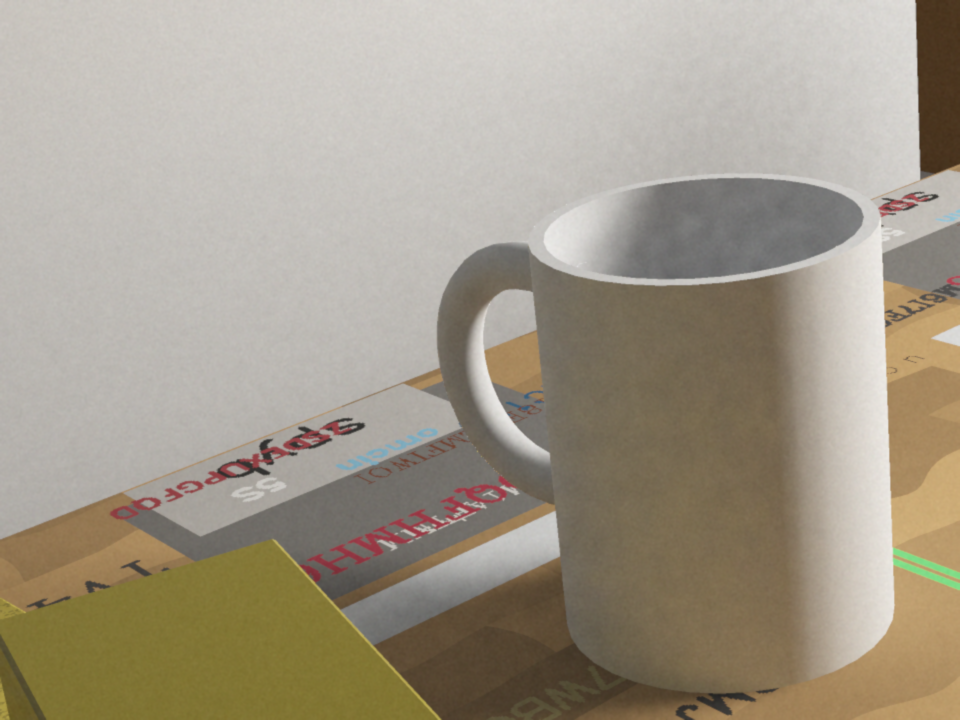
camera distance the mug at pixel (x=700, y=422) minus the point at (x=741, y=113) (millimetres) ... -512
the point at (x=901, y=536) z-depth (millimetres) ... 422
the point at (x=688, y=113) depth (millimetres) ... 844
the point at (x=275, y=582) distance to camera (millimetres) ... 282
